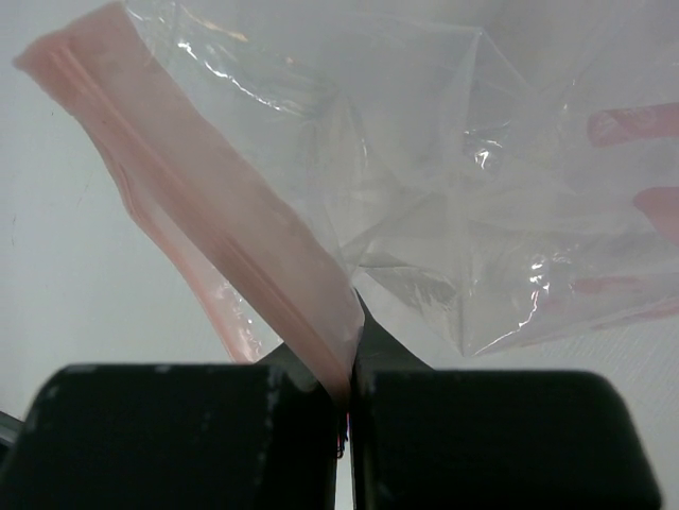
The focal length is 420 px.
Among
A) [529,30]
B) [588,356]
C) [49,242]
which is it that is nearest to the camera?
[529,30]

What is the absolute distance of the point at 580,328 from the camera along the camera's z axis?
0.284m

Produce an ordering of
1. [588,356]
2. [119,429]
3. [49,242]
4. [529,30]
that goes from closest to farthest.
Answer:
[119,429], [529,30], [588,356], [49,242]

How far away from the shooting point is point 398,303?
0.305m

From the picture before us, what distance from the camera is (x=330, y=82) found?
10.85 inches

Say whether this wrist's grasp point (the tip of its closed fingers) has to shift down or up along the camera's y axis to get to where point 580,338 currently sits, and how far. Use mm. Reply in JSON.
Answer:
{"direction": "down", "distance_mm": 54}

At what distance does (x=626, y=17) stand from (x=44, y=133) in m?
0.409

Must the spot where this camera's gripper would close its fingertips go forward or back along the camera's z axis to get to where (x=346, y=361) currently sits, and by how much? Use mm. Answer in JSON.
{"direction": "back", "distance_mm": 63}

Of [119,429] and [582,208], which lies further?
[582,208]

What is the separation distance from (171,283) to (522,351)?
28.0 centimetres

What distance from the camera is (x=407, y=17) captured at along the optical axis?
0.260 meters

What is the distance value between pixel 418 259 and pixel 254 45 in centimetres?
18.3

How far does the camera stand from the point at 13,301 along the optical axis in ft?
1.187

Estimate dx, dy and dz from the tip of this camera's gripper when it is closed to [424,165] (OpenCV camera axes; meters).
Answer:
(0.058, -0.068, 0.129)

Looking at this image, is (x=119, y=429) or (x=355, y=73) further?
(x=355, y=73)

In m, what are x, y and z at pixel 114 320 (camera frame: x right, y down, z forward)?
(-0.198, 0.070, 0.352)

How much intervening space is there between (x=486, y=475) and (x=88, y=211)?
0.372 m

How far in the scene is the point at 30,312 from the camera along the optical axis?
0.363m

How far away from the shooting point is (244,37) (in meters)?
0.274

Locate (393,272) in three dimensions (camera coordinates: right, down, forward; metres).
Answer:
(0.038, 0.023, 0.297)

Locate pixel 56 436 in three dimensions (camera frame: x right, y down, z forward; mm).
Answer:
(-21, 15, 29)

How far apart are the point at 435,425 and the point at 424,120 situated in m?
0.265

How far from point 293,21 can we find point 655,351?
1.114 ft

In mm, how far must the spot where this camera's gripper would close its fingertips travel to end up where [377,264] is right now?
150

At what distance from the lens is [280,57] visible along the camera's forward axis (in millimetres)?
276

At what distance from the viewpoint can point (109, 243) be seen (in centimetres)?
33.3

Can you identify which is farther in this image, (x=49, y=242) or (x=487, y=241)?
(x=49, y=242)
